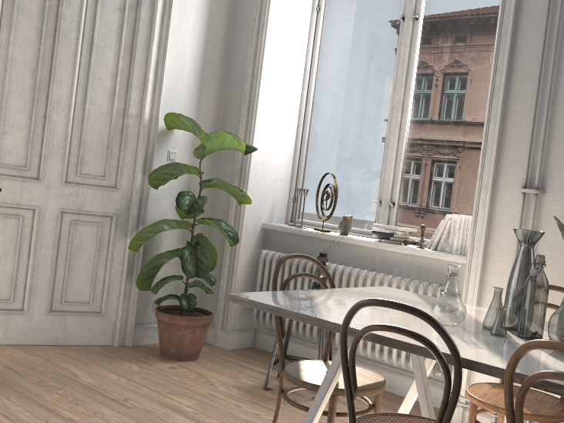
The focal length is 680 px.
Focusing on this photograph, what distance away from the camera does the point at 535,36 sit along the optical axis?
356 cm

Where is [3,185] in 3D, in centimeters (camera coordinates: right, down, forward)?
(-175, -16, 431)

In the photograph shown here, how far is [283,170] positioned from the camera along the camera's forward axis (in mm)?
5197

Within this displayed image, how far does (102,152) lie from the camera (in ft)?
15.0

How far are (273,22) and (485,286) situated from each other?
2.49m

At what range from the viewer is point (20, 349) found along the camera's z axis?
14.2 ft

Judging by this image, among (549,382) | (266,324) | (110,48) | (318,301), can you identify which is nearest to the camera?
(549,382)

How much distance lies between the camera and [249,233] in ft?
16.4

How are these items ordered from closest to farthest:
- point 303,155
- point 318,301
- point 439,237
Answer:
point 318,301 < point 439,237 < point 303,155

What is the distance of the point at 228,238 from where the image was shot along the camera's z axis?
14.9ft

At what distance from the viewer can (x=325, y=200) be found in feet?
16.7

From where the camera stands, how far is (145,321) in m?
4.84

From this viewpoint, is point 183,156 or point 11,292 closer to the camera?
point 11,292

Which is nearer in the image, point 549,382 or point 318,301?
point 549,382

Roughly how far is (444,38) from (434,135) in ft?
2.15

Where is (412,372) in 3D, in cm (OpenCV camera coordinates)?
(83, 101, 424)

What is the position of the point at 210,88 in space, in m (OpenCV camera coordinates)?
(-0.53, -0.91, 5.04)

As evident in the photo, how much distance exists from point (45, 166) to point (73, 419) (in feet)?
5.91

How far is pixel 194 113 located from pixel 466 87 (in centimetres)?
194

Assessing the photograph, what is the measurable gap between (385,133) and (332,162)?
0.50 m

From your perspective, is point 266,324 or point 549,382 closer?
point 549,382

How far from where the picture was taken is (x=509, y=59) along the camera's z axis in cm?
363

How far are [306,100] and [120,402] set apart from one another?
2.71m
